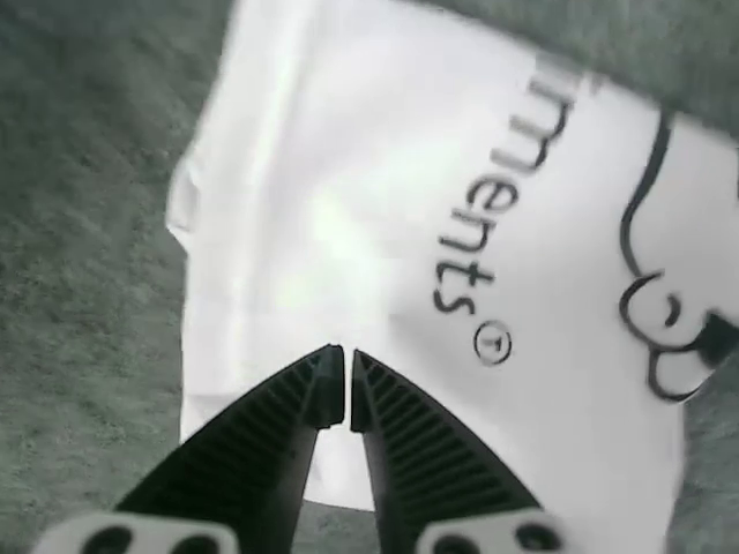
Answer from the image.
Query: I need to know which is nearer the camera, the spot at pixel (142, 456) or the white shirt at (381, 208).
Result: The white shirt at (381, 208).
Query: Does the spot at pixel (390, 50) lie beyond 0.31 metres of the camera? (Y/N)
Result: N.
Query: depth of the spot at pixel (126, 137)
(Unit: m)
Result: 0.150 metres.
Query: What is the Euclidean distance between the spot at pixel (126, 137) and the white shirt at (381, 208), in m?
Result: 0.076 metres.
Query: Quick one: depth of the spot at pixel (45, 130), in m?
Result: 0.149 metres.
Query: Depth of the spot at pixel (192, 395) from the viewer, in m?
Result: 0.184 metres.
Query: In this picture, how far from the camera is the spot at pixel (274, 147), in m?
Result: 0.150 metres.
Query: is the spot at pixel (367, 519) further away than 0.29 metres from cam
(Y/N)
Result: N.
